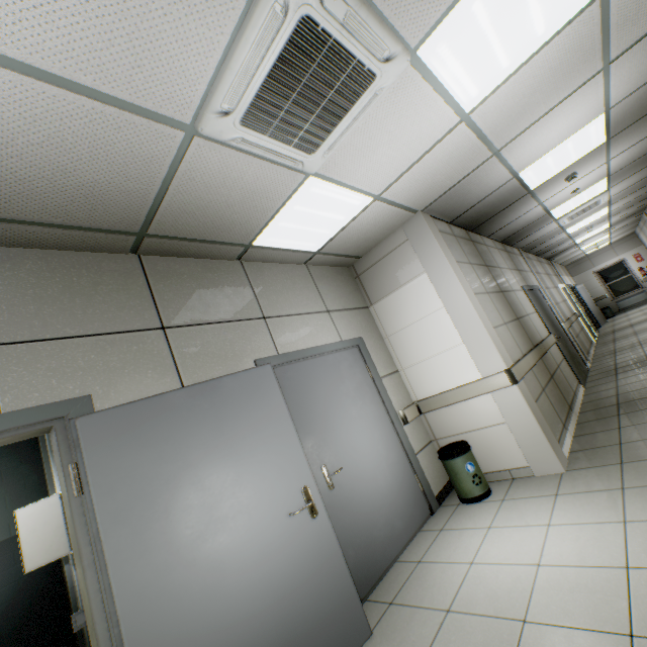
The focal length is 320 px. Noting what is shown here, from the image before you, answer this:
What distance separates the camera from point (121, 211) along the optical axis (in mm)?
2225

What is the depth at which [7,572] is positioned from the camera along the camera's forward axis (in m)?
3.88

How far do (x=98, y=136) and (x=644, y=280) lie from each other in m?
21.6

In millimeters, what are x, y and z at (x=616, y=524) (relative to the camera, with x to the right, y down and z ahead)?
(2096, 1437, 2316)

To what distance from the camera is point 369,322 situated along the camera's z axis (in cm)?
457

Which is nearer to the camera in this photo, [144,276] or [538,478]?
[144,276]

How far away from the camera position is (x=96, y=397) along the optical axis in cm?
207

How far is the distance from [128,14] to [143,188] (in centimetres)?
96

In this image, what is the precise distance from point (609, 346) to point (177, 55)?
1158 cm

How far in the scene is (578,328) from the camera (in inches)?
377

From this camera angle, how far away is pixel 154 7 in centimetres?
133

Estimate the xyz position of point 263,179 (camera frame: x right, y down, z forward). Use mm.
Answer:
(-460, -1103, 2477)

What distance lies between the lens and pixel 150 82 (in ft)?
5.16

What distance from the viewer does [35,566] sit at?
2.68 meters

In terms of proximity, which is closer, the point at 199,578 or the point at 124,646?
the point at 124,646

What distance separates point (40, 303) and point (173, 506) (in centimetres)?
155

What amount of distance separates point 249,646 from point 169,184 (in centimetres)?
288

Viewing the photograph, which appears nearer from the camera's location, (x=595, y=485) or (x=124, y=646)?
(x=124, y=646)

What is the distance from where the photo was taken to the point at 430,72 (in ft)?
7.18

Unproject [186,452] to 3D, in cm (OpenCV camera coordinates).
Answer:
(-89, 84, 210)

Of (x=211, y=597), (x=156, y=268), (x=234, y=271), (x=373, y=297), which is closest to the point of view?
(x=211, y=597)

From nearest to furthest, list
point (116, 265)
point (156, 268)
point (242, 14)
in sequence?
point (242, 14) → point (116, 265) → point (156, 268)

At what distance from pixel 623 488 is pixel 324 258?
3666 mm
